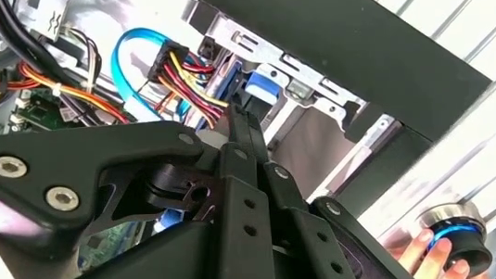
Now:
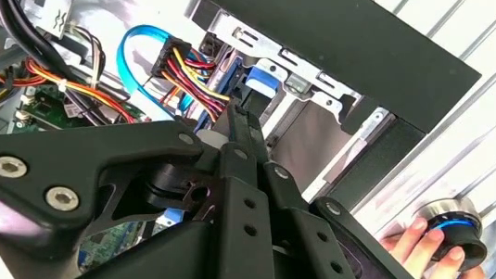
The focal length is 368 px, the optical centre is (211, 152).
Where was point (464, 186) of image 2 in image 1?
[467, 191]
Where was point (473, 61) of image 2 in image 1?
[478, 64]
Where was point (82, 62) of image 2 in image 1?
[78, 65]
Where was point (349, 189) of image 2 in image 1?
[352, 196]
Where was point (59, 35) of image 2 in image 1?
[54, 38]
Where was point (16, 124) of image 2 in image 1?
[11, 128]
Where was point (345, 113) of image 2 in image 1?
[349, 120]
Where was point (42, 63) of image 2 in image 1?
[35, 67]
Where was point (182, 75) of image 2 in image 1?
[179, 80]
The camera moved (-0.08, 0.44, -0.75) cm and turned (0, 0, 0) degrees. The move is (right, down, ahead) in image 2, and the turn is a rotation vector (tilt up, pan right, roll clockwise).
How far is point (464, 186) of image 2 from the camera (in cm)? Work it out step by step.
Same point in image 1: (467, 191)
Lens distortion: small
With the camera's turn undone = (467, 191) rotated by (0, 0, 0) degrees = (467, 191)
Disparity in y = 191 - 186 = 5 px, too small to triangulate
Depth ~ 39.6 cm
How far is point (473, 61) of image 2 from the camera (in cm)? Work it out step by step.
Same point in image 1: (478, 64)
Lens distortion: small
With the camera's turn undone = (478, 64) rotated by (0, 0, 0) degrees = (478, 64)
Disparity in x = 478 - 473 = 5 px, too small to triangulate
Depth ~ 33.2 cm
